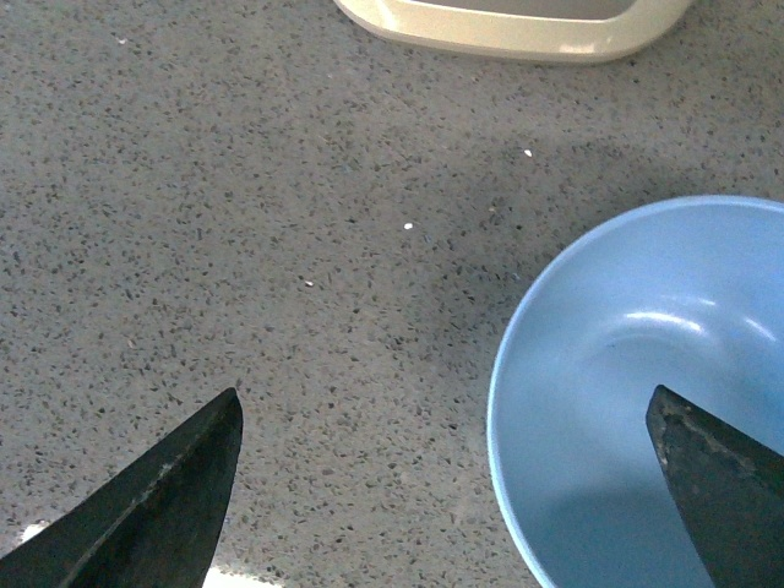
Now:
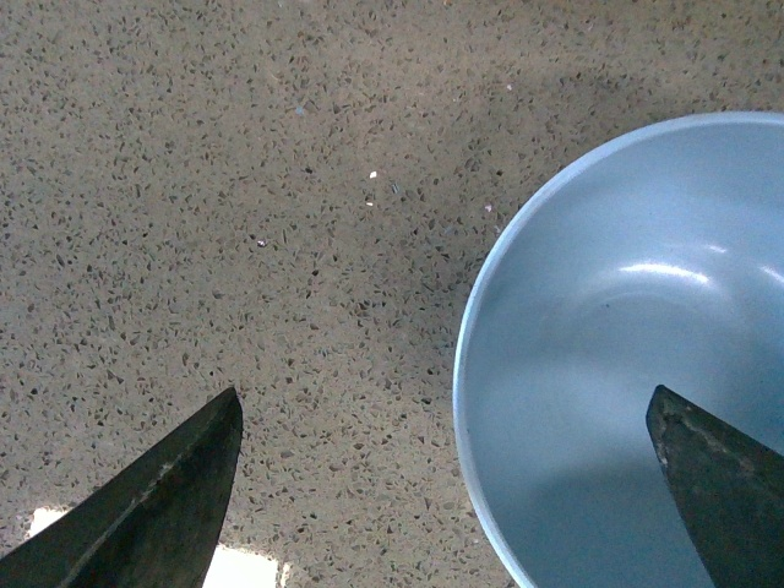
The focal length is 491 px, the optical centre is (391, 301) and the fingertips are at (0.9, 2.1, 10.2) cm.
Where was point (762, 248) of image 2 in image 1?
[744, 301]
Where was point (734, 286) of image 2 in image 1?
[721, 331]
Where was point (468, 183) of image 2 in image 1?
[492, 235]
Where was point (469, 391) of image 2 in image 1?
[501, 412]
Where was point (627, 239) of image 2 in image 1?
[631, 290]
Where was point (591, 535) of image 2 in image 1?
[599, 545]
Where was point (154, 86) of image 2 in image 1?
[217, 143]
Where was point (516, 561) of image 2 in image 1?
[537, 561]
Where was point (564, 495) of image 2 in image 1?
[576, 509]
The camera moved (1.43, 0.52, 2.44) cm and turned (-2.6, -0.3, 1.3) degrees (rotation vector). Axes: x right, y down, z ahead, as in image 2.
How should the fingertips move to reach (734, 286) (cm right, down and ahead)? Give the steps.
Same point in image 1: (721, 331)
Lens distortion: small
Corrected for the turn = (721, 331) rotated by (2.6, 0.3, -1.3) degrees = (725, 301)
Disparity in y = 301 - 286 = 15 px
Pixels from centre = 301 - 301 = 0 px
Depth = (focal length × move down - pixels from centre × move ahead) / disparity = (491 × 0.52 - 0 × 2.44) / 15 = (255.32 - 0) / 15 = 255.32 / 15 = 17.0 cm
Right of the camera = (x - centre x) × depth / focal length = (734 - 391) × 17.0 / 491 = 11.9 cm
Down from the camera = (y - centre y) × depth / focal length = (286 - 301) × 17.0 / 491 = -0.5 cm
Offset = (right, down, depth) - fingertips = (11.9, -0.5, 17.0) - (0.9, 2.1, 10.2) = (11.0, -2.6, 6.8) cm
Would the fingertips close on that exact spot? no
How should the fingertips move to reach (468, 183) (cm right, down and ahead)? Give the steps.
Same point in image 1: (492, 235)
Lens distortion: small
Corrected for the turn = (492, 235) rotated by (2.6, 0.3, -1.3) degrees = (494, 210)
Disparity in y = 210 - 183 = 27 px
Pixels from centre = 210 - 301 = -91 px
Depth = (focal length × move down - pixels from centre × move ahead) / disparity = (491 × 0.52 - (-91) × 2.44) / 27 = (255.32 - (-222.04)) / 27 = 477.36 / 27 = 17.7 cm
Right of the camera = (x - centre x) × depth / focal length = (468 - 391) × 17.7 / 491 = 2.8 cm
Down from the camera = (y - centre y) × depth / focal length = (183 - 301) × 17.7 / 491 = -4.3 cm
Offset = (right, down, depth) - fingertips = (2.8, -4.3, 17.7) - (0.9, 2.1, 10.2) = (1.9, -6.4, 7.5) cm
Would the fingertips close on that exact spot? no
